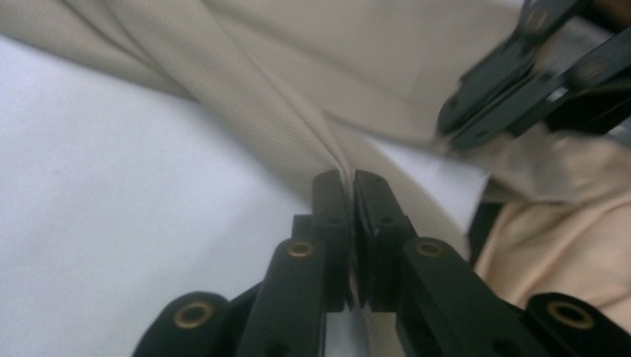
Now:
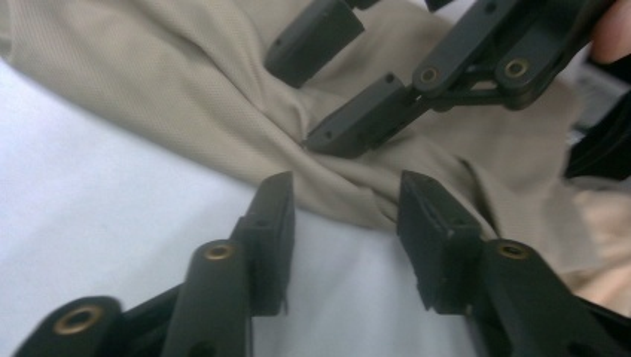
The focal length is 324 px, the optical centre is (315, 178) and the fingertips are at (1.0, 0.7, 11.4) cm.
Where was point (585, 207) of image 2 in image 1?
[564, 152]
